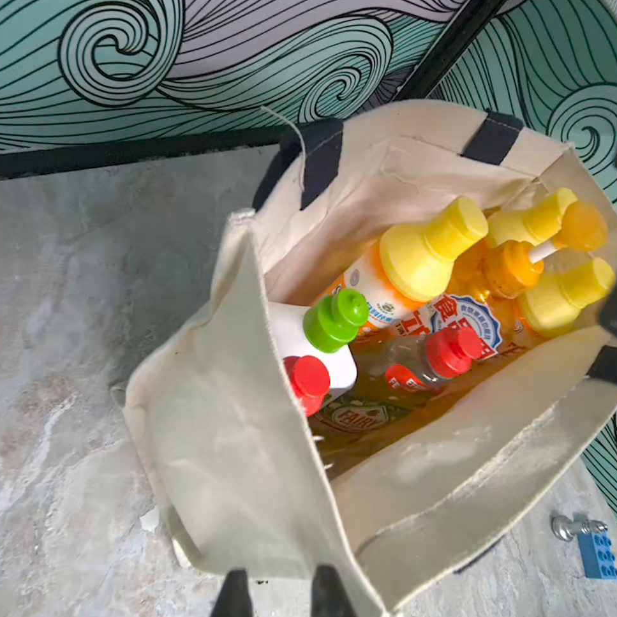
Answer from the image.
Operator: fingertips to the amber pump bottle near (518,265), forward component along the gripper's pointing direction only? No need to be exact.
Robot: Looks like 0.22 meters.
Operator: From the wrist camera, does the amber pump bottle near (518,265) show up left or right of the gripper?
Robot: That's right.
